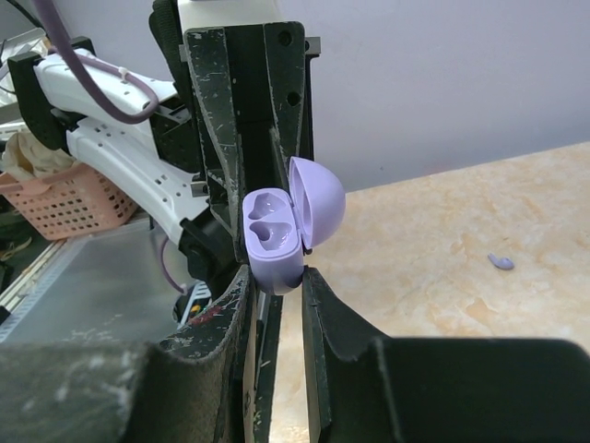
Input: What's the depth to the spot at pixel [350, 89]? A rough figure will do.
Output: Around 66 cm.
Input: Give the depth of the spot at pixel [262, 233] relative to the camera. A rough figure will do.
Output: That's 14 cm.
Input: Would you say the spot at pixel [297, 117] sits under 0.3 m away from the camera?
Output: Yes
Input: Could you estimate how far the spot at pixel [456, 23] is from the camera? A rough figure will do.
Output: About 59 cm.
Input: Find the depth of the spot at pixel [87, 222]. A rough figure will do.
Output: Somewhere near 83 cm.
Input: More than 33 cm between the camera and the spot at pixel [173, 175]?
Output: Yes
